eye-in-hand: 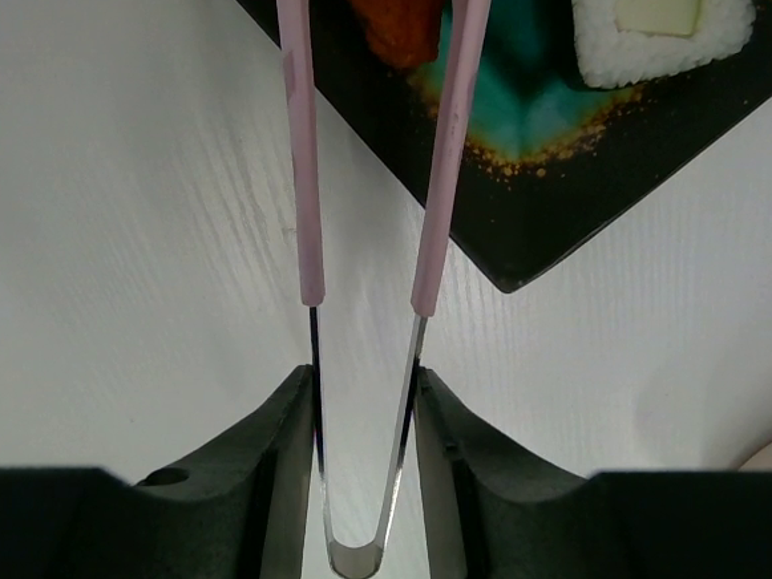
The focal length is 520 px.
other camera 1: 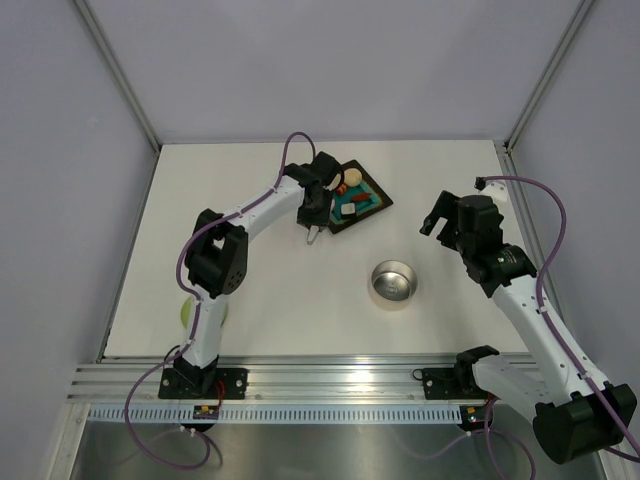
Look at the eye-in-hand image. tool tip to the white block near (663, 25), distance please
0.117m
